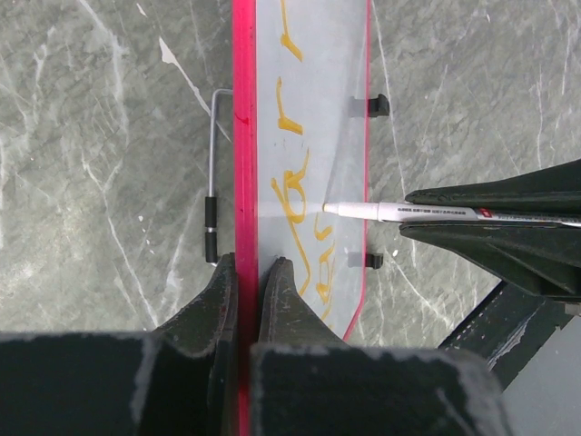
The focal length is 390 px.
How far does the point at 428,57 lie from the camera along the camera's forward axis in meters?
0.426

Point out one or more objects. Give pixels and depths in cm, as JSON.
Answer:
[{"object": "marker", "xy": [400, 213], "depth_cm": 19.3}]

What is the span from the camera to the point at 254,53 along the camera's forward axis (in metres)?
0.118

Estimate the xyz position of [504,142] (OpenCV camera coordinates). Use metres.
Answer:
(0.259, -0.092, 0.482)

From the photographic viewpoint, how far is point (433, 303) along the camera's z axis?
0.458 m

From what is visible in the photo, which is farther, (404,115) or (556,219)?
(404,115)

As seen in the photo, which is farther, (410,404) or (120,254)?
(120,254)

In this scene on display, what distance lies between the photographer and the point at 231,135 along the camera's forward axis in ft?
1.133

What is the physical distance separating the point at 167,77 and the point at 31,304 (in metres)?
0.209

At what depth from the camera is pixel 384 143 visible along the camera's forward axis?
412 millimetres

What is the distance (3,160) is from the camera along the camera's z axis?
27.8cm

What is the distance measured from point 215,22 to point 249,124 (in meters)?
0.261

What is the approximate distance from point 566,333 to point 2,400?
0.684 m

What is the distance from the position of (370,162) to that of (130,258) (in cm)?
25.0

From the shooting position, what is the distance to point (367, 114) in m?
0.369

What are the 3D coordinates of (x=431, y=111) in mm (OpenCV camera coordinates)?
(154, -117, 433)

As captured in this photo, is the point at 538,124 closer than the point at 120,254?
No

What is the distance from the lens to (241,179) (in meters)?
0.119
